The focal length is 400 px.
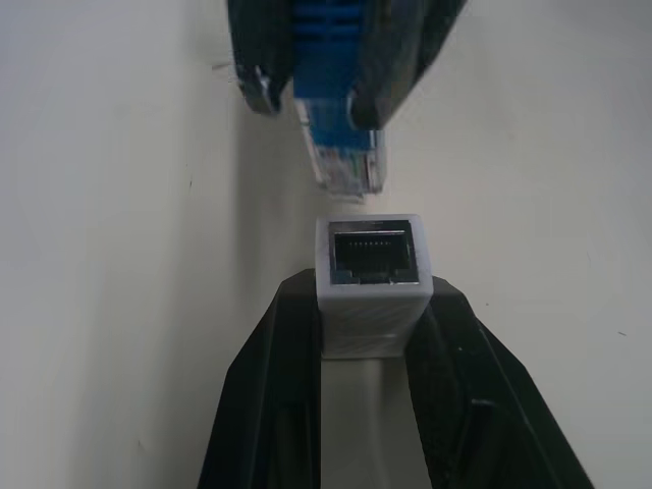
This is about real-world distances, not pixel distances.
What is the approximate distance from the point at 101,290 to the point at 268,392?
0.209ft

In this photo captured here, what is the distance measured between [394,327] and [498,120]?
7.3cm

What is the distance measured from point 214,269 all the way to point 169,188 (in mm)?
29

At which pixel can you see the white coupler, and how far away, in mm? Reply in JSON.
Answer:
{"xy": [369, 280], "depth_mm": 73}

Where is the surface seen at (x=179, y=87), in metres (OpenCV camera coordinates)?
(-0.047, -0.052, 0.129)

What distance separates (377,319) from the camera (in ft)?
0.26

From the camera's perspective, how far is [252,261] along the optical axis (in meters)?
0.10

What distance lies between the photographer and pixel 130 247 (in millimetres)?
106

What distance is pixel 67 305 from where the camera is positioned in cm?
9.9

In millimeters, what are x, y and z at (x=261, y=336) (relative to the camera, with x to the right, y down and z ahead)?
(-11, 16, 69)

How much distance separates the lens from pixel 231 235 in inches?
4.26

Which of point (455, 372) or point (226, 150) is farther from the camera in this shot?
point (226, 150)

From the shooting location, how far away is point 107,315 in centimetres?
9.9

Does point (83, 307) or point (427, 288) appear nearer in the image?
point (427, 288)

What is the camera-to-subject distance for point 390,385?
0.09 metres

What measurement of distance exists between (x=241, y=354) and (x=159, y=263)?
0.162 ft

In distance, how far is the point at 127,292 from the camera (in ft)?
0.33

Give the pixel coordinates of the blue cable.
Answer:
[342,152]
